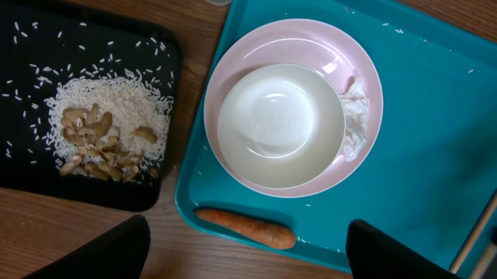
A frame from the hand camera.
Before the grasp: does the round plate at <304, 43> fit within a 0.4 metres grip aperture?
yes
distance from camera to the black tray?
about 0.256 metres
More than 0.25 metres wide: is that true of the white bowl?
no
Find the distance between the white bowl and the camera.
about 0.277 metres
